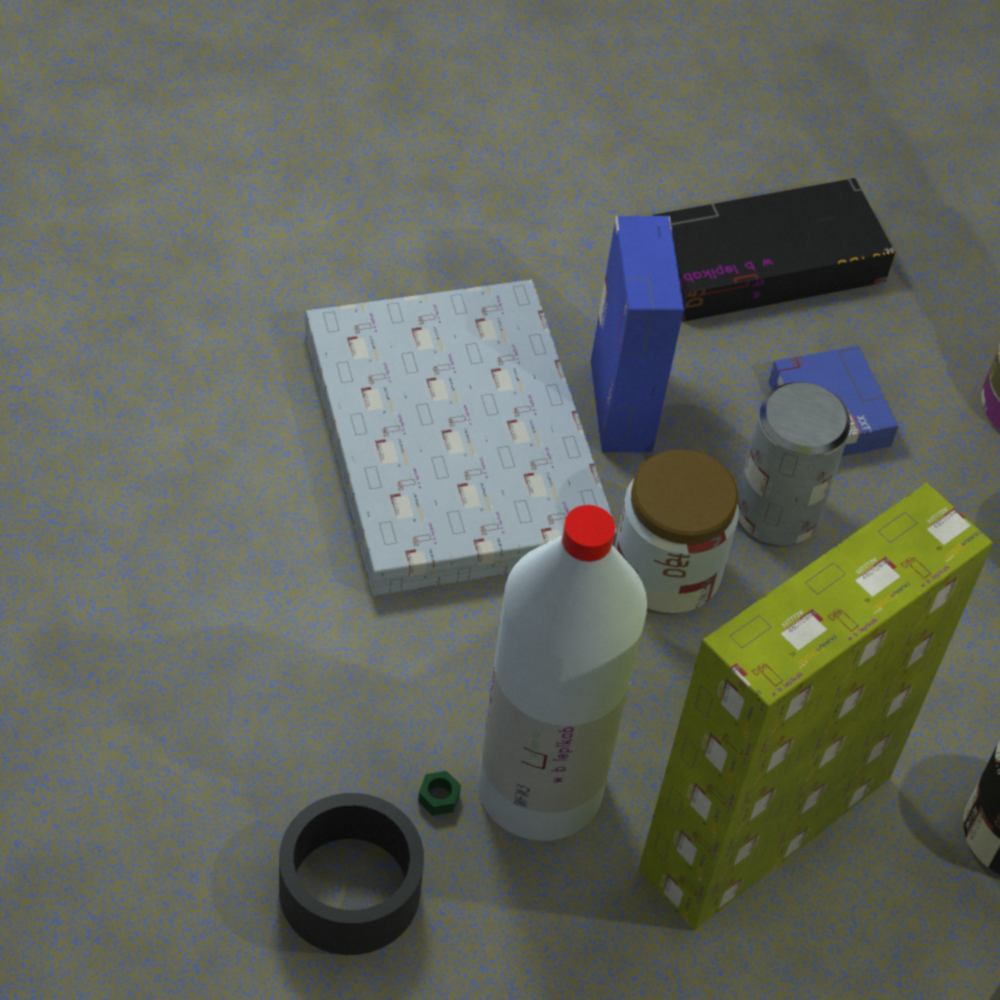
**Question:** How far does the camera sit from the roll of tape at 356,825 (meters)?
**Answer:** About 1.56 metres from the camera.

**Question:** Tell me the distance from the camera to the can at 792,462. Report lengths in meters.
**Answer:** 1.66 metres, roughly.

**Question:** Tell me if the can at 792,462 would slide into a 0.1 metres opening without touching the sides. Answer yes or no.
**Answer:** Yes

